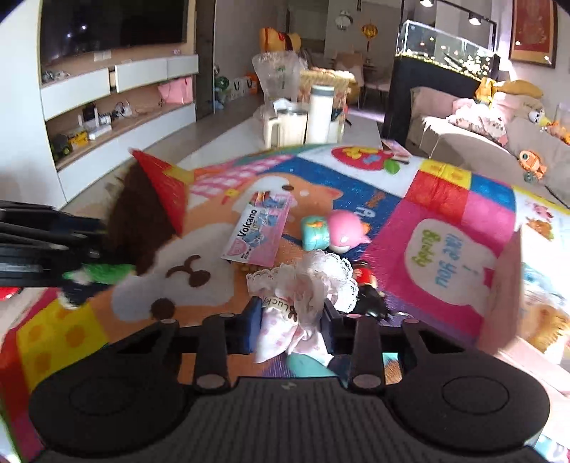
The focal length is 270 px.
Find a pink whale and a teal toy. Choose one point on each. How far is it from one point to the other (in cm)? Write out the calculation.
Pink whale: pixel (346, 232), depth ≈ 24.7 cm
Teal toy: pixel (314, 234), depth ≈ 24.8 cm
Difference across the image ≈ 3.0 cm
Depth difference = 24.8 − 24.7 = 0.1 cm
Distance = √(difference across the image² + depth difference²) = √(3.0² + 0.1²) = 3.0 cm
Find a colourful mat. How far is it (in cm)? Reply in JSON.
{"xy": [445, 213], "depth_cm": 34.8}
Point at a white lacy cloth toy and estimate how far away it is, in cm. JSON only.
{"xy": [302, 284], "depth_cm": 13.1}
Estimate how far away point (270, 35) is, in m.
1.783
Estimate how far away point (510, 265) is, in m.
0.198
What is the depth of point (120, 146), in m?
1.594
